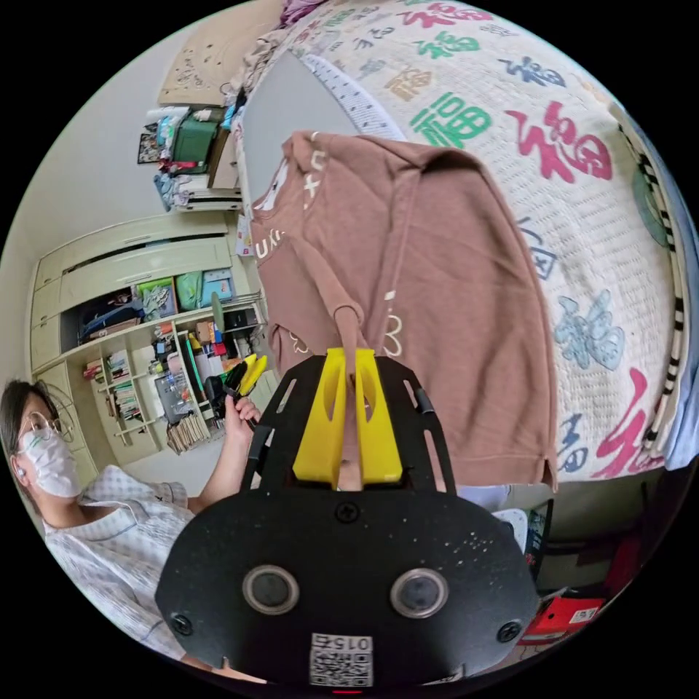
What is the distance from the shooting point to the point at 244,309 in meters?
2.186

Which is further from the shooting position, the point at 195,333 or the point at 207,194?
the point at 195,333

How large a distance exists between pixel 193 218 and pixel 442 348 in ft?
10.241

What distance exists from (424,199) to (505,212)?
0.369 ft

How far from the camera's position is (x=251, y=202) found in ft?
1.980

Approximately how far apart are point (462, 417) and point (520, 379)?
0.342ft

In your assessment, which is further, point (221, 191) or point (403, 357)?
point (221, 191)

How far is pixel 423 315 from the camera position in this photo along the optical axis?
287mm

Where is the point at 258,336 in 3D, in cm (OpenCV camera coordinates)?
(-117.5, -26.1, 243.0)

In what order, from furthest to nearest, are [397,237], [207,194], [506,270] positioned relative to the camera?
1. [207,194]
2. [397,237]
3. [506,270]

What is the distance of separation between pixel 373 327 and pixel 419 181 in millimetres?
233

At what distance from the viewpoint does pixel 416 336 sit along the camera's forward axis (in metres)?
0.303

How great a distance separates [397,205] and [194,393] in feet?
8.083

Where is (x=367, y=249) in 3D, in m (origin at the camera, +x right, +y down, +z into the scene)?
(0.023, -0.175, 0.311)

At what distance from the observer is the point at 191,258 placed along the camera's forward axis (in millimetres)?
1857

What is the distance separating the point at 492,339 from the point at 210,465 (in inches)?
127.30

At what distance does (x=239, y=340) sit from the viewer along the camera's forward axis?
255.5 centimetres

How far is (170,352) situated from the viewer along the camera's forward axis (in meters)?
1.818

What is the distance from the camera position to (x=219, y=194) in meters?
1.315

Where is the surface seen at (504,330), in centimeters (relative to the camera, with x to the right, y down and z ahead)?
(18.5, -3.2, 21.3)

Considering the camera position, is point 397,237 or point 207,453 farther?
point 207,453

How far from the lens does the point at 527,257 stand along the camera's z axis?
0.574ft

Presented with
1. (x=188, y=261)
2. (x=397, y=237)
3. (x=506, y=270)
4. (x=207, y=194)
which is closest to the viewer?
(x=506, y=270)
